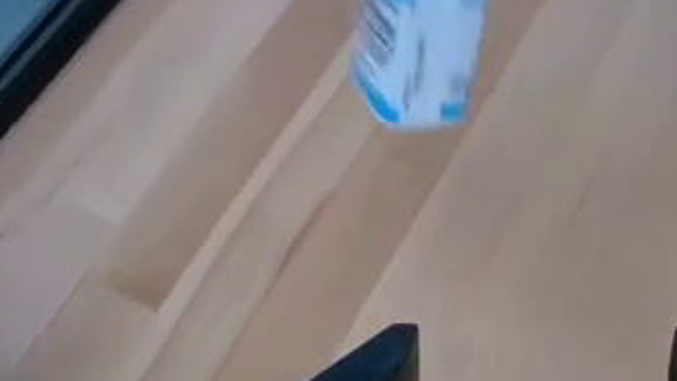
**Question:** Pixel (16, 140) closer than 110 cm to the lens? True or false?
**Answer:** True.

**Question:** Pixel (228, 255) closer than 30 cm to the lens? True or false?
**Answer:** False.

**Question:** Pixel (193, 275) closer than 97 cm to the lens? True or false?
**Answer:** True.

**Question:** Pixel (45, 156) closer than 80 cm to the lens? True or false?
**Answer:** True.

**Question:** Pixel (408, 302) closer than 20 cm to the lens? True or false?
**Answer:** False.

**Question:** Pixel (647, 340) closer than 20 cm to the lens? True or false?
**Answer:** False.

